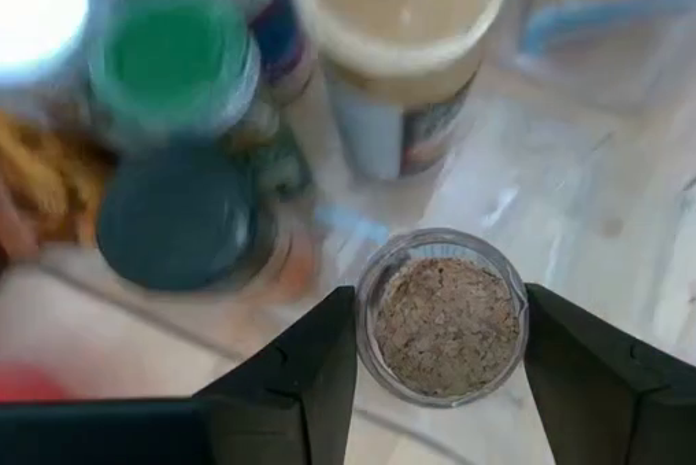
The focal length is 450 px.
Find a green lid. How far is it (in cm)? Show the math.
Location: (167, 59)
Opposite edges: (91, 61), (244, 61)
Span in pixels = 244 - 91 = 153 px
True span ≈ 4.4 cm
Distance = focal length · true span / span in pixels = 450 · 4.4 / 153 = 12.9 cm
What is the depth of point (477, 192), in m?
0.23
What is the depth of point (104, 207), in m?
0.12
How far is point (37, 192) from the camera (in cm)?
13.6
